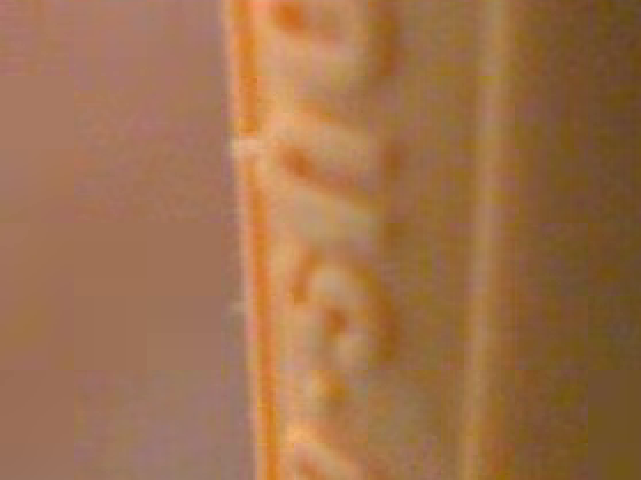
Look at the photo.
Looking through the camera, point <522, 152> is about 5 cm away.
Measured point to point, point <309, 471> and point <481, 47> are 3 cm apart.
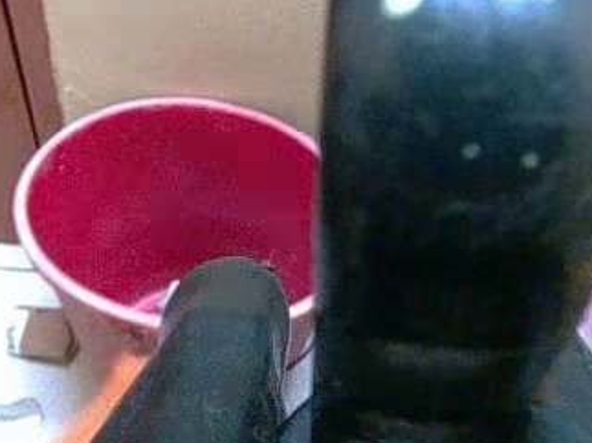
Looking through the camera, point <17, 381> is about 82 cm away.
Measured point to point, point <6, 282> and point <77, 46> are 35 cm apart.
